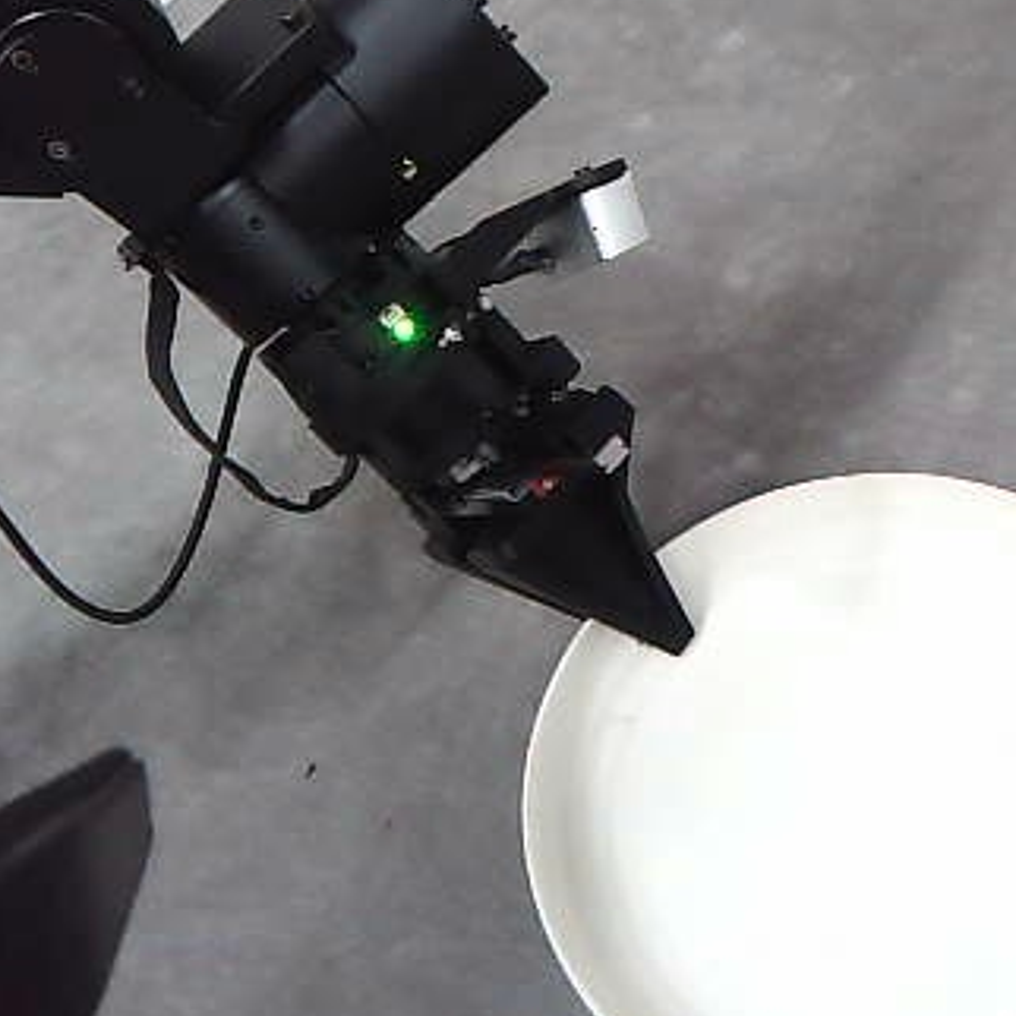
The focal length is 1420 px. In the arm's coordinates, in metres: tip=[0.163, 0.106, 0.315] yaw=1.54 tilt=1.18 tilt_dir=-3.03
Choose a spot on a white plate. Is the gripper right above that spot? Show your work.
White plate: at (856, 850)
Going straight down, the gripper lands: below the image
Gap right in the image ~ -0.033 m
Gap up in the image ~ 0.150 m
Image right, in the arm's axes = (cos(yaw), sin(yaw)) = (cos(1.54), sin(1.54)) = (0.031, 1.000)
Image up, in the arm's axes = (-sin(yaw), cos(yaw)) = (-1.000, 0.031)
Move = gap right * image right + gap up * image up = -0.033 * (0.031, 1.000) + 0.150 * (-1.000, 0.031) = (-0.151, -0.028) m
Goal = tip + move = (0.163, 0.106) + (-0.151, -0.028) = (0.012, 0.078) m
Length of the move = sqrt((-0.151)**2 + (-0.028)**2) = 0.154 m
Lined up (within 0.02 m)? 0.154 >= 0.02, so no
